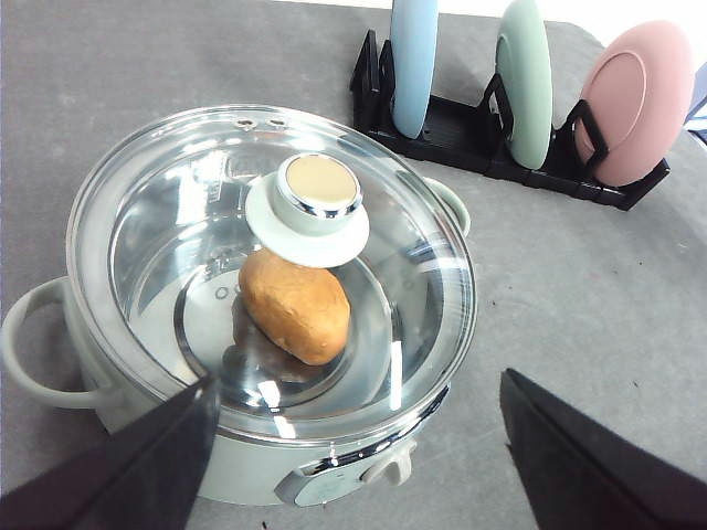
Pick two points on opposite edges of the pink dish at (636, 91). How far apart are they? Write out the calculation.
Actual size ~ 17.1 cm
Edge pixels: (627, 31), (652, 167)
Size in pixels = sqrt((652 - 627)**2 + (167 - 31)**2) = 138 px
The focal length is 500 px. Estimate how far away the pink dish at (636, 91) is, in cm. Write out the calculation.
Distance = focal length * actual size / size in pixels = 500 * 17.1 / 138 = 62.0 cm
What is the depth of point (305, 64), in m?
0.675
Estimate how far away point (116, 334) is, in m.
0.245
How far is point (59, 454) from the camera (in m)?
0.326
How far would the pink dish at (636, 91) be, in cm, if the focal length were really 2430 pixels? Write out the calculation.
Distance = focal length * actual size / size in pixels = 2430 * 17.1 / 138 = 301.1 cm
